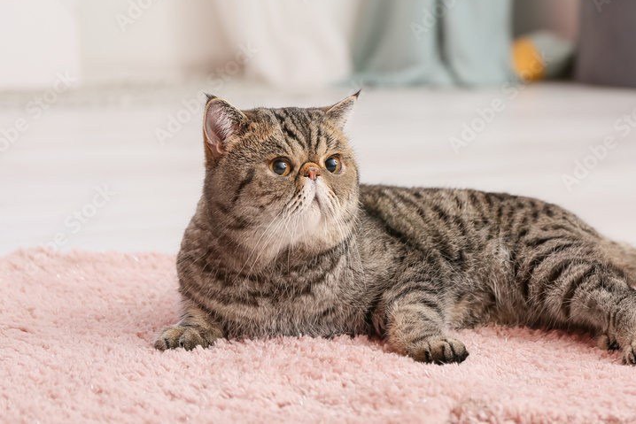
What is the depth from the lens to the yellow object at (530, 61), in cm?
480.1
